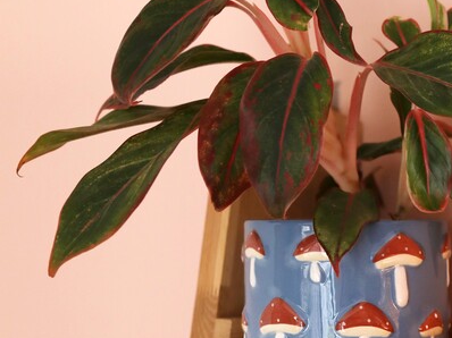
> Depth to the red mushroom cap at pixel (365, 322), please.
94.7 centimetres
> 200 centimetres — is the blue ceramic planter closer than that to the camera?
yes
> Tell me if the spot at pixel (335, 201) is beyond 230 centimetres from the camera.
no
